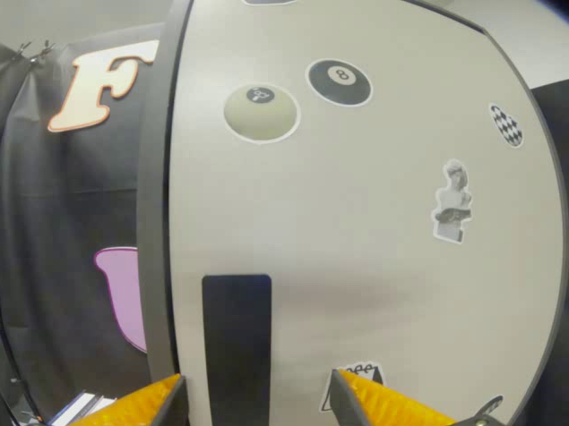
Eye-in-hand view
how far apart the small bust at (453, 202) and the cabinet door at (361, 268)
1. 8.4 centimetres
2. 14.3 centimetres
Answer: 1
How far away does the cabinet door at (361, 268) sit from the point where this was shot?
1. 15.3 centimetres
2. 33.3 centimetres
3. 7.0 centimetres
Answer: 1
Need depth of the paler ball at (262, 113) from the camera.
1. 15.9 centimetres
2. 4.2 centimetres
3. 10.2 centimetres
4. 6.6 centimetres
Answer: 1
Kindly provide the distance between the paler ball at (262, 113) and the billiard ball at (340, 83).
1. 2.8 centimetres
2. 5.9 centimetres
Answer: 2
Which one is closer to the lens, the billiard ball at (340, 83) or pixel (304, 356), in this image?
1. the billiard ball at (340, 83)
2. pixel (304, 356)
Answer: 2
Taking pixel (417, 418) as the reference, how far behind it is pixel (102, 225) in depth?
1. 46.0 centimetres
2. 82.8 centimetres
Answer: 1
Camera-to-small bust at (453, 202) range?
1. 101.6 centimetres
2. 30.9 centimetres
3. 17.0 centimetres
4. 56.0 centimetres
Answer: 3
